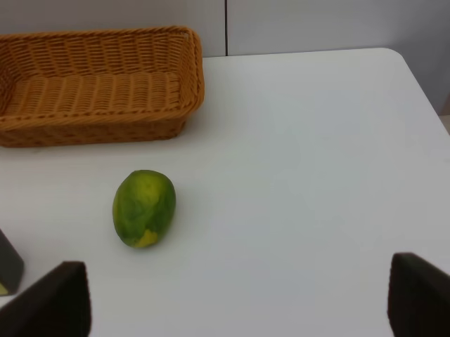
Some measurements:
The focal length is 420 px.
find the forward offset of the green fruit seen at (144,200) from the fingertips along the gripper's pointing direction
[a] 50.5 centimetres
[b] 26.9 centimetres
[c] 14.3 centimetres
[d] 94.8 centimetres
b
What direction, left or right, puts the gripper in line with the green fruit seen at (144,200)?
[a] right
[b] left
b
